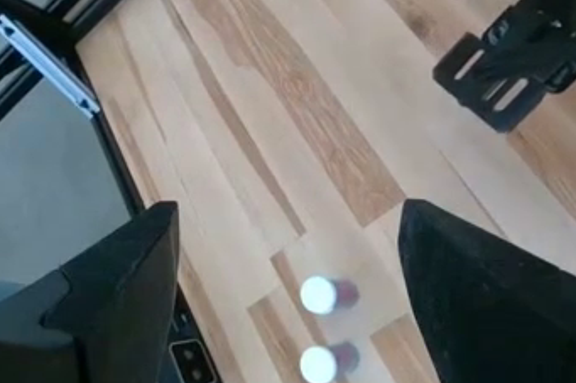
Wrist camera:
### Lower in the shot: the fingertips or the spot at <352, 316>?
the spot at <352, 316>

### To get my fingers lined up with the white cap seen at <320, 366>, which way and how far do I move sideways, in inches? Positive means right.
1.8

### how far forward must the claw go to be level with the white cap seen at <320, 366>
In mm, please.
213

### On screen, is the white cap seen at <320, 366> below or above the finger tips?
below

